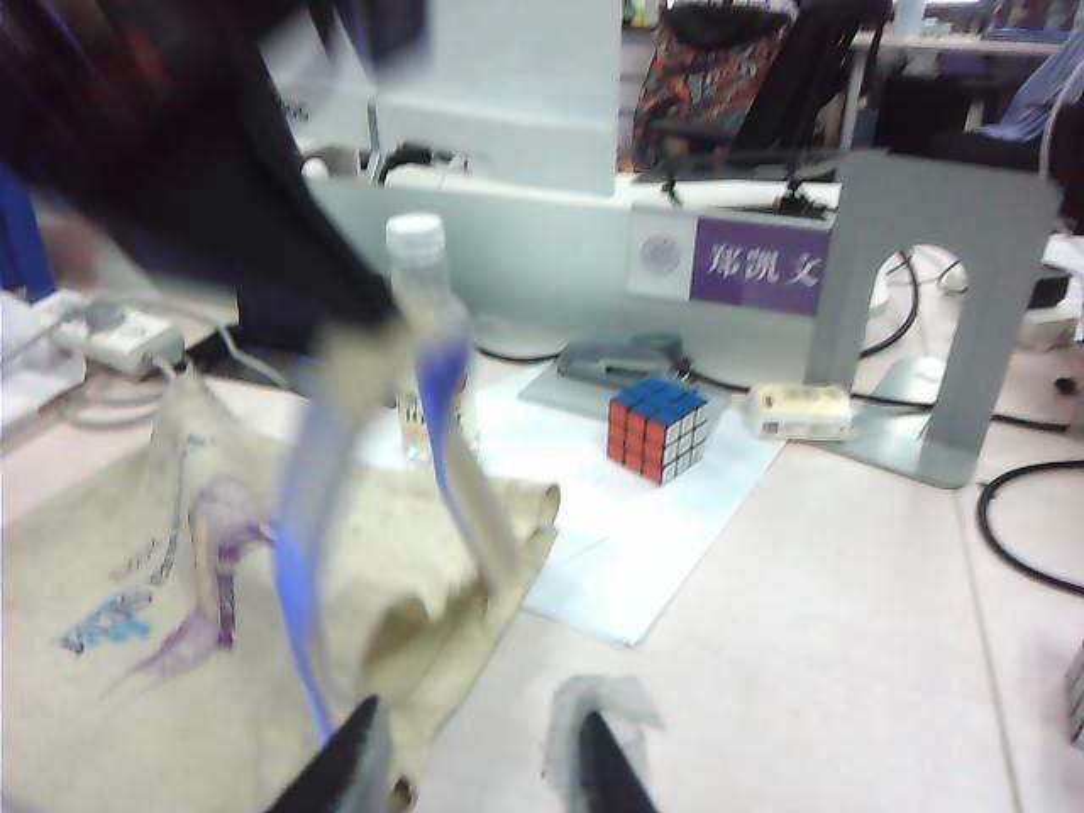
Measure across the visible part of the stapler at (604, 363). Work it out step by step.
Physical size ≈ 12.4 cm
Endpoints: (557, 367), (682, 357)
Apparent size = √((682 - 557)² + (367 - 357)²) = 125 px
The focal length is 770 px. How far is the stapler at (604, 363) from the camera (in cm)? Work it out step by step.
Depth = focal length × physical size / apparent size = 770 × 12.4 / 125 = 76.4 cm
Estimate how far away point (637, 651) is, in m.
0.470
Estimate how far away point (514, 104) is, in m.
0.842
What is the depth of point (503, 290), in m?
0.793
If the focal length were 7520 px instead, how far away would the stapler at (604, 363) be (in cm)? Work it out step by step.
Depth = focal length × physical size / apparent size = 7520 × 12.4 / 125 = 746.0 cm
